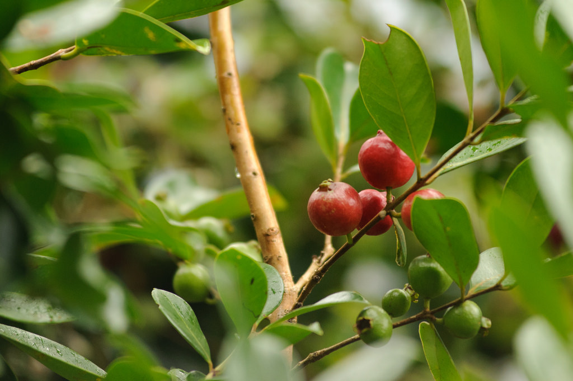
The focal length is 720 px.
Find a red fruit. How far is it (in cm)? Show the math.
Position in the image: (384, 163)
Edge pixels: (364, 142), (405, 183)
Size in the image = sqrt((405 - 364)^2 + (183 - 142)^2) = 58 px
Actual size: about 2.5 cm
Distance from the camera = focal length * actual size / size in the image = 720 * 2.5 / 58 = 31.0 cm
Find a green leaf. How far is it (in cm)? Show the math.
Position in the image: (399, 90)
Edge pixels: (389, 26), (418, 165)
Size in the image = sqrt((418 - 389)^2 + (165 - 26)^2) = 142 px
Actual size: about 5.8 cm
Distance from the camera = focal length * actual size / size in the image = 720 * 5.8 / 142 = 29.4 cm
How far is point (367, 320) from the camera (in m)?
0.29
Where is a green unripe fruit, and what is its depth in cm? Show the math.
Position in the image: (428, 277)
Edge pixels: (412, 260), (443, 292)
Size in the image = sqrt((443 - 412)^2 + (292 - 260)^2) = 45 px
Actual size: about 1.9 cm
Distance from the camera = focal length * actual size / size in the image = 720 * 1.9 / 45 = 30.4 cm
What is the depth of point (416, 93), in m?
0.29
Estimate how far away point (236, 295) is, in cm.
28.0
